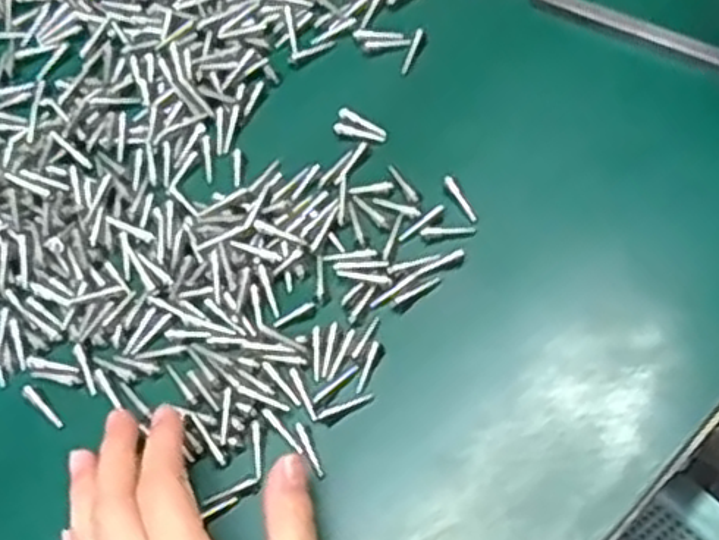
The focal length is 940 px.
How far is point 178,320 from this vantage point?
1.378 feet

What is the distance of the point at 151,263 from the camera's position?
425 millimetres

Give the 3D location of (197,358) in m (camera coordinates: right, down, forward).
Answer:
(-0.071, 0.039, 0.412)

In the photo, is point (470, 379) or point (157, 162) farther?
point (157, 162)

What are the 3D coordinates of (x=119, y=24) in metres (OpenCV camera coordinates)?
(-0.120, -0.122, 0.488)

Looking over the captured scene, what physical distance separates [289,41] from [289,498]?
23.2 centimetres

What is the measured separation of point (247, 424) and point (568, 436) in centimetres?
13.5

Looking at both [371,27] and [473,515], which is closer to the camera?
[473,515]

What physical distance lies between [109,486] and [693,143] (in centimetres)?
29.6

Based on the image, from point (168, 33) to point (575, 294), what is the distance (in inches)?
9.31

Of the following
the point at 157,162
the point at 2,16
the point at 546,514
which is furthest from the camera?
the point at 2,16

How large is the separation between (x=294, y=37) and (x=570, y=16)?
0.134 m

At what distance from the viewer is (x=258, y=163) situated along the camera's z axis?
45.0 centimetres

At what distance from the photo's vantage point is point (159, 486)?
1.133ft

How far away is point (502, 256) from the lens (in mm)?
417

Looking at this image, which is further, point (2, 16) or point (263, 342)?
point (2, 16)

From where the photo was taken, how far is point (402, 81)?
459mm

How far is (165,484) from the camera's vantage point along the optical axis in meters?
0.345

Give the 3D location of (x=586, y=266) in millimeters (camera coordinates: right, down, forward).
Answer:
(99, -1, 410)

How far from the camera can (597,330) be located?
15.68 inches

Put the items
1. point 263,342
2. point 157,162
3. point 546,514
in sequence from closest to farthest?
point 546,514, point 263,342, point 157,162

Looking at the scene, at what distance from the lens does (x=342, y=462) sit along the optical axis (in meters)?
0.388

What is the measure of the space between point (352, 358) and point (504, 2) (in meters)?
0.194
